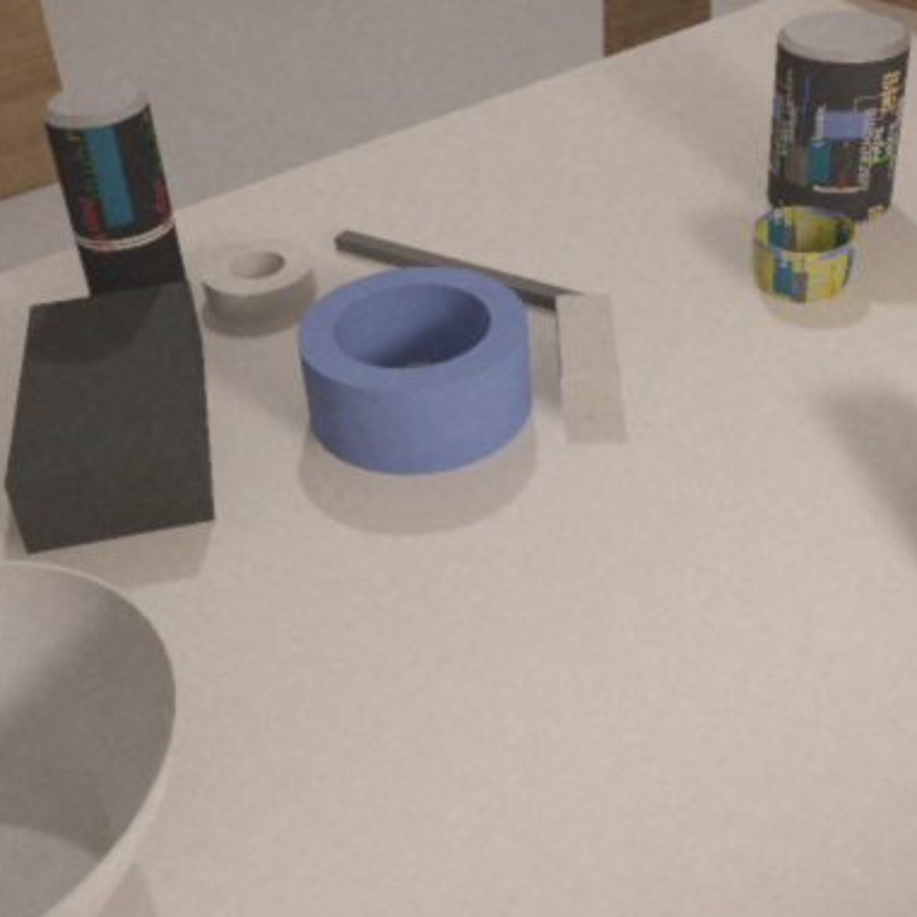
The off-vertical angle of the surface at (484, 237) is 90 degrees.
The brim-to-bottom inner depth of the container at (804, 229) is 0.027 metres.
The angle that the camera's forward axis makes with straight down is 52 degrees.
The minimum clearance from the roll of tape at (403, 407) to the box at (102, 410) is 0.050 metres.
